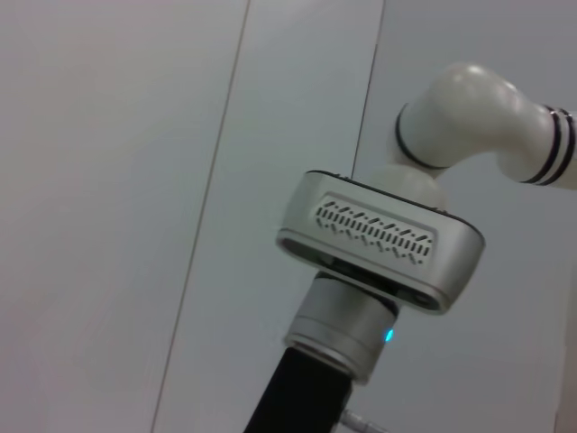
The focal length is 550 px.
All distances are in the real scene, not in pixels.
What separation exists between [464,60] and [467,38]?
0.142 feet

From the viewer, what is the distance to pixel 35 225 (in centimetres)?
51.6

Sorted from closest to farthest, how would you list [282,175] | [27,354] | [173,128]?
[27,354]
[173,128]
[282,175]

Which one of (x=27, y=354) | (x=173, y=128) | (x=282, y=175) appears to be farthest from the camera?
(x=282, y=175)

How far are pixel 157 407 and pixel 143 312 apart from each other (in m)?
0.118

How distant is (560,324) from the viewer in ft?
2.678

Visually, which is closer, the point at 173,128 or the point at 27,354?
the point at 27,354

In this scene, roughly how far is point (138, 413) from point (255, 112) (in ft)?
1.348

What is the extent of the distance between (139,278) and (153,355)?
95 mm

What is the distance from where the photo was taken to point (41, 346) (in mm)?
524

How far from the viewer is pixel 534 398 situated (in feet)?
2.677

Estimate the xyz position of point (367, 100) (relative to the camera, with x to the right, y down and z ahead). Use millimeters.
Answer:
(156, -218, 1012)

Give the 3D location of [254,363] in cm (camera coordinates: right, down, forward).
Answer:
(-4.0, 20.7, 78.9)

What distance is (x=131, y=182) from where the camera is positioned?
1.959ft

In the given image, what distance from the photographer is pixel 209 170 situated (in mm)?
692

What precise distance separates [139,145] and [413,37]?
0.618m

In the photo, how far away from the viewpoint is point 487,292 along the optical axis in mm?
859

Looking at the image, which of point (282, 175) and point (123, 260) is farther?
point (282, 175)

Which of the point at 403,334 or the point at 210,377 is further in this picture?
the point at 403,334

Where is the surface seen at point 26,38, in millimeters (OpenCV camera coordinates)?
(-231, -163, 500)

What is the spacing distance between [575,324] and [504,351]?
10.7cm

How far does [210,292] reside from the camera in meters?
0.705

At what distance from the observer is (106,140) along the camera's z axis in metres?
0.572
